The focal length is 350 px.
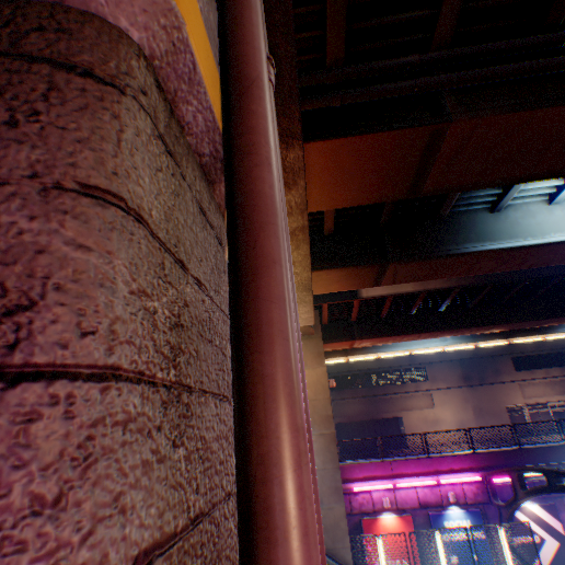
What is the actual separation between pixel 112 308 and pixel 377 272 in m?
11.2

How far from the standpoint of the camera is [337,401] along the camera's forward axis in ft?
131

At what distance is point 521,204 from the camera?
11086mm

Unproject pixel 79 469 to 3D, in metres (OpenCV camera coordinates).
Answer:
(-0.37, 0.34, 0.63)

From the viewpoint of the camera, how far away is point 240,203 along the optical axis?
45.8 inches

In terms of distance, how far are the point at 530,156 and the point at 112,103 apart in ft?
26.5

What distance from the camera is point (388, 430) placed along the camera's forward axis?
40.1 metres

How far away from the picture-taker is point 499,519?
54.7 ft

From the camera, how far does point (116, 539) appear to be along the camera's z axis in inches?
26.0

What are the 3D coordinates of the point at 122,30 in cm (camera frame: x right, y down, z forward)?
(-49, -76, 108)

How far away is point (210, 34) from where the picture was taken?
1.68 metres

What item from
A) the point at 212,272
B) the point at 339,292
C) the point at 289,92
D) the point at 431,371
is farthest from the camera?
the point at 431,371

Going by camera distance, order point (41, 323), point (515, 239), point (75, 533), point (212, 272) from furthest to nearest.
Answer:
point (515, 239)
point (212, 272)
point (41, 323)
point (75, 533)

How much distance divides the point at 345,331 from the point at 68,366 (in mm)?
21343

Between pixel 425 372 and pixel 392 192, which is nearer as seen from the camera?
pixel 392 192

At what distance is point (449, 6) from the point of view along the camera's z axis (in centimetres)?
542

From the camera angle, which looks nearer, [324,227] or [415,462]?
[324,227]

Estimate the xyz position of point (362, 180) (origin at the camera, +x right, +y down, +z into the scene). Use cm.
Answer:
(159, -202, 699)

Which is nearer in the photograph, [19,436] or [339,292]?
[19,436]

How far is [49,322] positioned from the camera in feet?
2.25

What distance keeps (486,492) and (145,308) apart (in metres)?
22.6

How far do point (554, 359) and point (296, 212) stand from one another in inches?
1820

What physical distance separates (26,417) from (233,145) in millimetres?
1015
